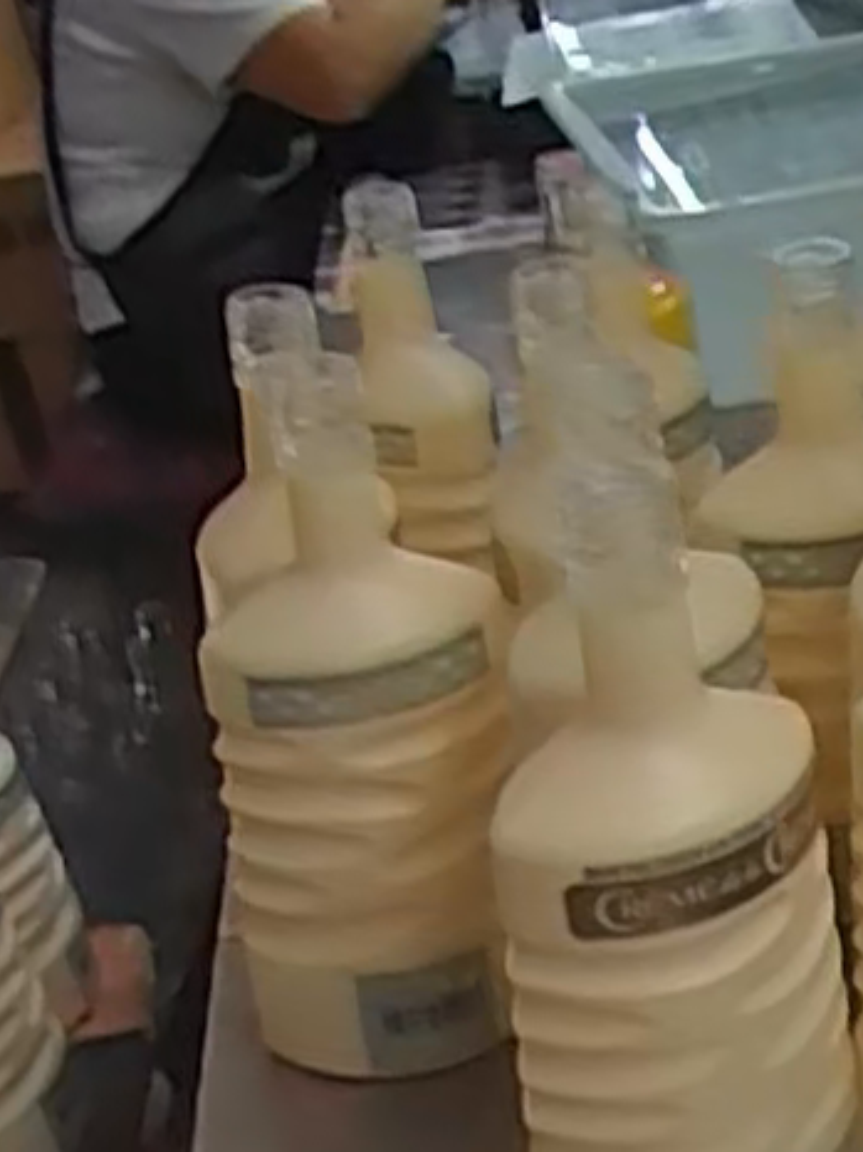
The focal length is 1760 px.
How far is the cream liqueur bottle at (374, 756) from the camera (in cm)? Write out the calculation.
Opposite edges: (347, 356), (347, 1077)
Physical span ≈ 24.3 cm
Span in the image = 1077 - 356 = 721 px
Depth = focal length × physical span / span in the image = 1760 × 24.3 / 721 = 59.3 cm
